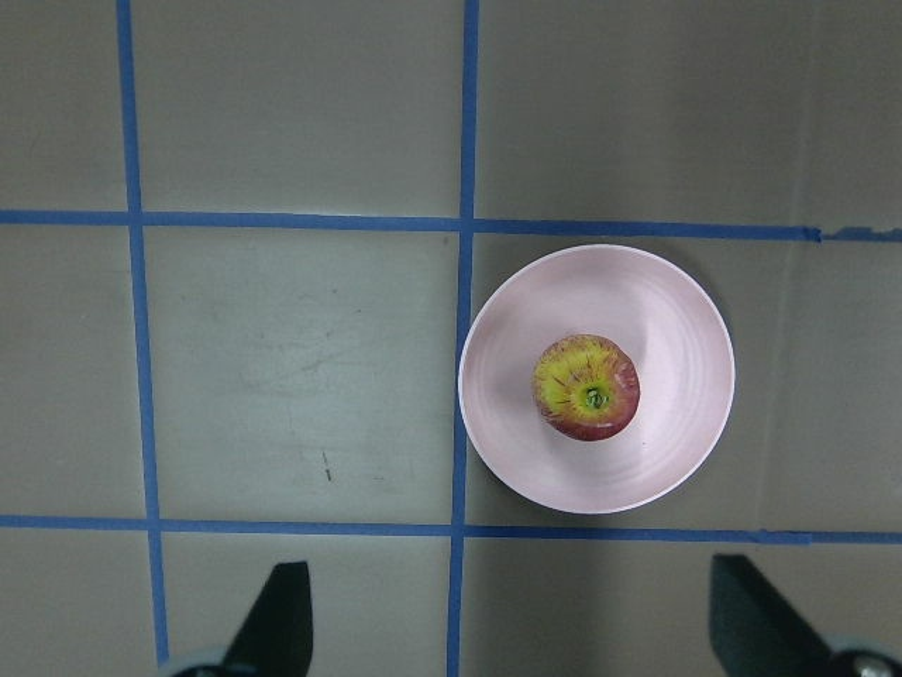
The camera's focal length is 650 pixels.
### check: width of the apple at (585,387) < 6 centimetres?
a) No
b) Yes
a) No

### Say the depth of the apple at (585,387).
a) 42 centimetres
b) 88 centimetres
a) 42 centimetres

